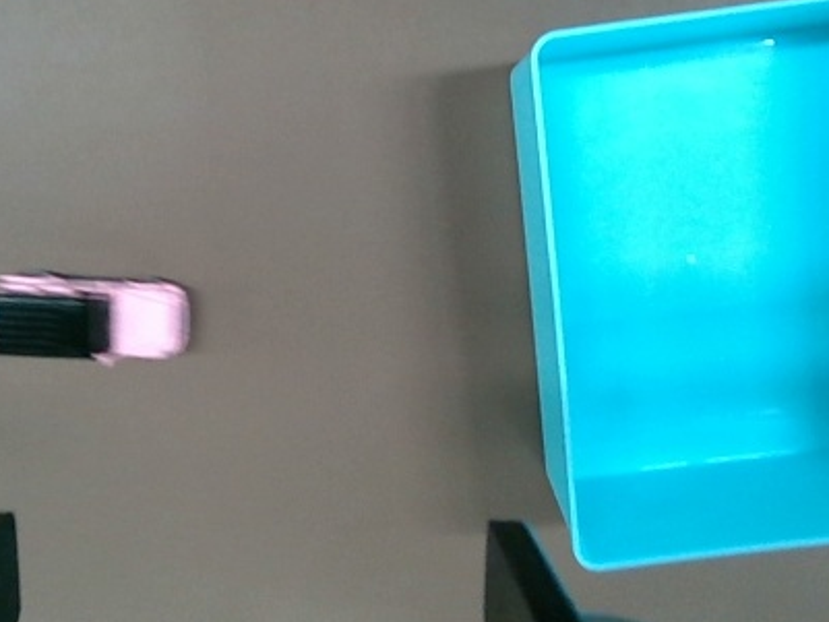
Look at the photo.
Q1. In a vertically flipped version of this photo, is the bin at column 540, row 282 on the right or left?
A1. right

Q2. Would packing the jeep at column 91, row 321 away shrink the tally of items left of the gripper in the camera's view?
A2. yes

